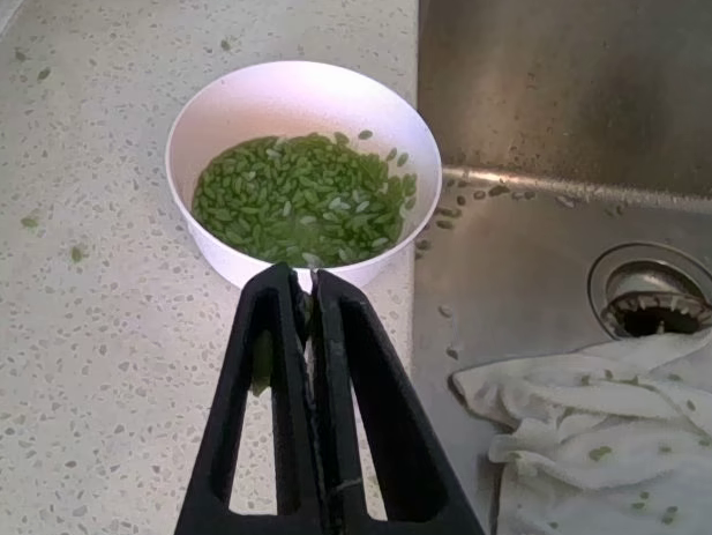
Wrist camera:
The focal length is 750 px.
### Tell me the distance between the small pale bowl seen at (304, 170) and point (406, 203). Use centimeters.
5.5 cm

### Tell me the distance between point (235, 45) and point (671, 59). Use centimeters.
30.6 cm

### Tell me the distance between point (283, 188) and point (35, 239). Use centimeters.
12.9 cm

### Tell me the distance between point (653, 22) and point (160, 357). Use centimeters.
40.2 cm

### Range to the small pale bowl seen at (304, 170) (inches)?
14.8 in

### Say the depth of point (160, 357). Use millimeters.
335 mm

